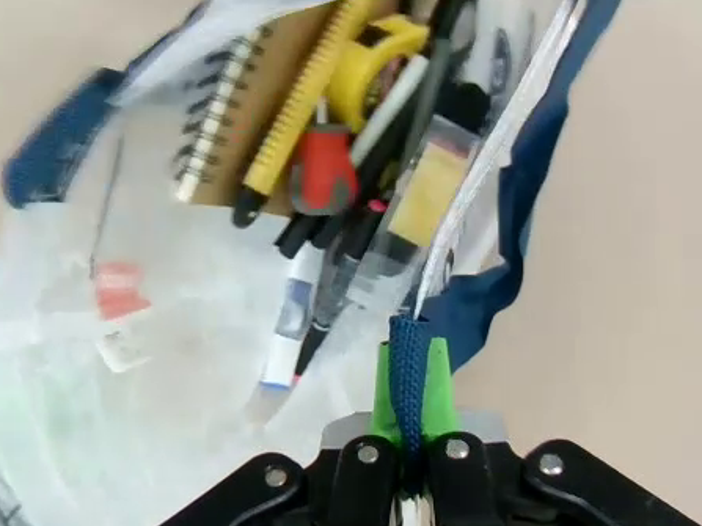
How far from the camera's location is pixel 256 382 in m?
0.373

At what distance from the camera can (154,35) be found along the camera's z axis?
1.247 ft

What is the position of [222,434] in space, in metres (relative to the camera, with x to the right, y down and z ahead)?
(-0.087, 0.118, 0.375)

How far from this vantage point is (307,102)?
0.936 feet

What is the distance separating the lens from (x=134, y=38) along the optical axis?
1.248 feet

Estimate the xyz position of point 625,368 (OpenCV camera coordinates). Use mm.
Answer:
(186, 71, 354)

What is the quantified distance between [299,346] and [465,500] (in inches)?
11.22

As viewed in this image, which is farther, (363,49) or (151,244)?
(151,244)

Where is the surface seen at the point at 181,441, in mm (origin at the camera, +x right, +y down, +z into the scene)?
(-117, 127, 377)

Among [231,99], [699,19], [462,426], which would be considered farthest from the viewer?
[699,19]

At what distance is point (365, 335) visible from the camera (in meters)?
0.368

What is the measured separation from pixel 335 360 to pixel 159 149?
186mm

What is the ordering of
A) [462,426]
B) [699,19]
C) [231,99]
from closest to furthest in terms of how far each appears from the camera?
[462,426]
[231,99]
[699,19]

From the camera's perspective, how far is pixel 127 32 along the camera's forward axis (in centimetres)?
38.1

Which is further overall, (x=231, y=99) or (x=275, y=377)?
(x=275, y=377)

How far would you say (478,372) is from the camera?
362 millimetres

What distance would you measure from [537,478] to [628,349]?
0.984 ft

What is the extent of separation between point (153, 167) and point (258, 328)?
0.434 feet

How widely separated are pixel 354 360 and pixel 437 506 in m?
0.280

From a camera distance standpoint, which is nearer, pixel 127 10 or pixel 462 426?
pixel 462 426

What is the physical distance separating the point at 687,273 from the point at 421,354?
12.09 inches

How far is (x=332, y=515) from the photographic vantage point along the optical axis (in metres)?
0.090

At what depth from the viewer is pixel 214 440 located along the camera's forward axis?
376mm
